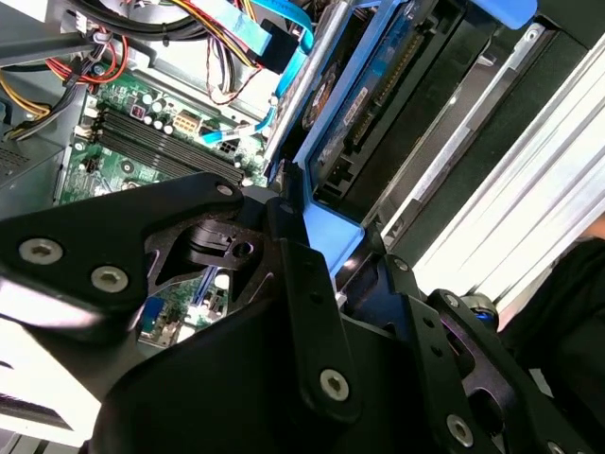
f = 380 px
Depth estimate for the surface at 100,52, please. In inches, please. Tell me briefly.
The camera is 11.3 in from the surface at 100,52.

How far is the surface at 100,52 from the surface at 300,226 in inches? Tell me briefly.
About 10.6 in, straight-line.

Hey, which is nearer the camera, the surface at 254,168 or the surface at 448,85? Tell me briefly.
The nearer one is the surface at 448,85.

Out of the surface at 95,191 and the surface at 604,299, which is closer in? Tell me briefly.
The closer one is the surface at 95,191.

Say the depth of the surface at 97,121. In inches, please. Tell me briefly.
Roughly 12.4 in from the viewpoint.

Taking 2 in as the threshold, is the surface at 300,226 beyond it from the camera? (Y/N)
Y

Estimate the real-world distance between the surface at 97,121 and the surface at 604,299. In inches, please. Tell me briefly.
Around 33.4 in, point to point.

